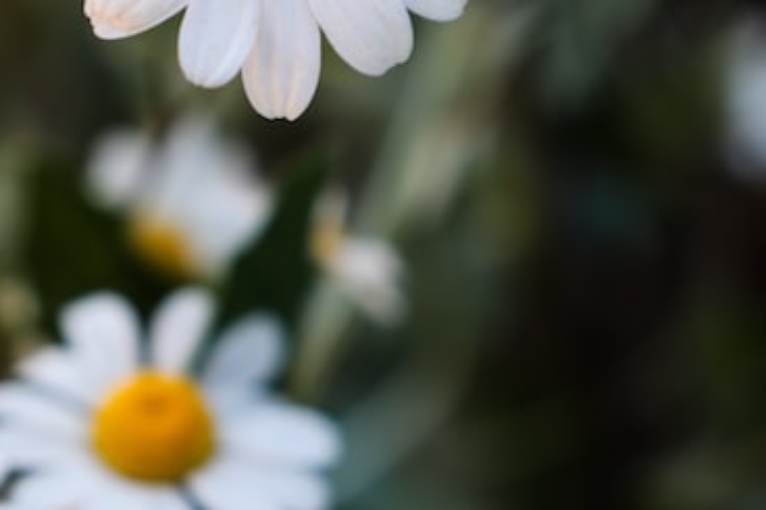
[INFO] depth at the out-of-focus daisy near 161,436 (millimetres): 287
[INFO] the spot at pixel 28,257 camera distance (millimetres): 320
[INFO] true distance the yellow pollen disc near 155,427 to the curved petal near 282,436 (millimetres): 13
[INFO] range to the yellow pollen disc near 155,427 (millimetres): 287
